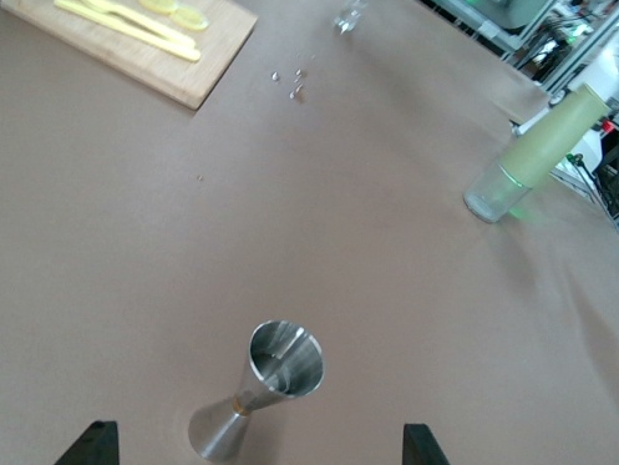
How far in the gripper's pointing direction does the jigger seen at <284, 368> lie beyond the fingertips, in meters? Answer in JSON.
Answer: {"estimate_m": 0.127}
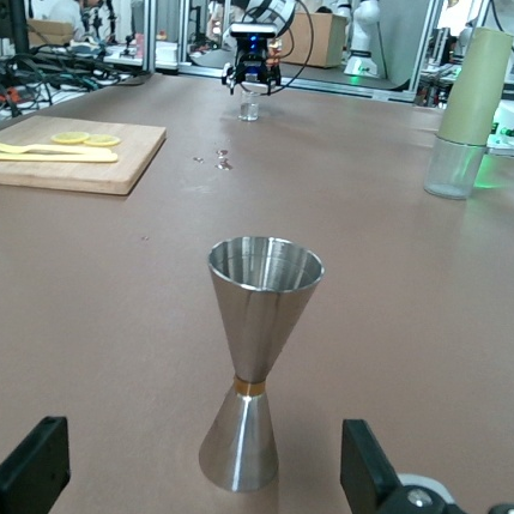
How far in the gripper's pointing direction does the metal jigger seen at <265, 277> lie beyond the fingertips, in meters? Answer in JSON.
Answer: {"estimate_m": 0.046}
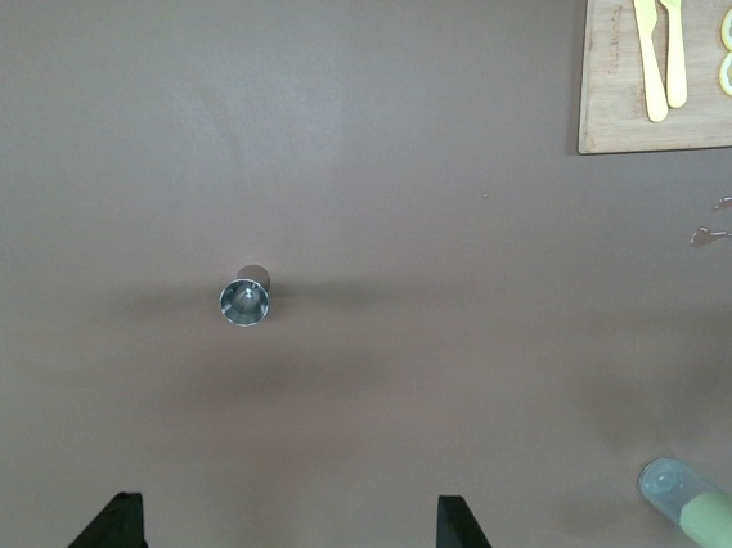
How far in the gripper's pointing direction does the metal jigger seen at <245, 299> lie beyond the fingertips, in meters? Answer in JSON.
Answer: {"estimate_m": 0.348}
